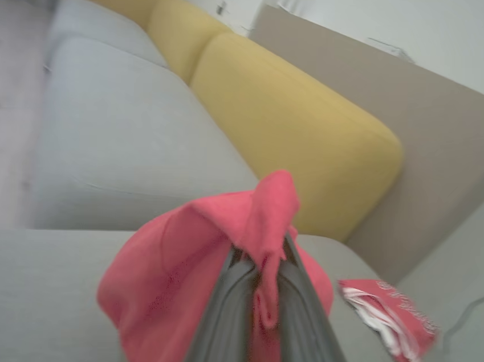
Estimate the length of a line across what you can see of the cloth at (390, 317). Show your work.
Physical size: about 19.7 cm
Edge pixels: (352, 279), (425, 352)
Apparent size = sqrt((425 - 352)^2 + (352 - 279)^2) = 103 px
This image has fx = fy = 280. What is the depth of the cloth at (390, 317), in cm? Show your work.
Distance = focal length * physical size / apparent size = 280 * 19.7 / 103 = 53.6 cm
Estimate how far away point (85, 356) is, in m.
0.260
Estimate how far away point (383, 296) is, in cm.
58.7
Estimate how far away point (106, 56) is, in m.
1.089
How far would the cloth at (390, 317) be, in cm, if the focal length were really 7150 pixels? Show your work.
Distance = focal length * physical size / apparent size = 7150 * 19.7 / 103 = 1367.5 cm
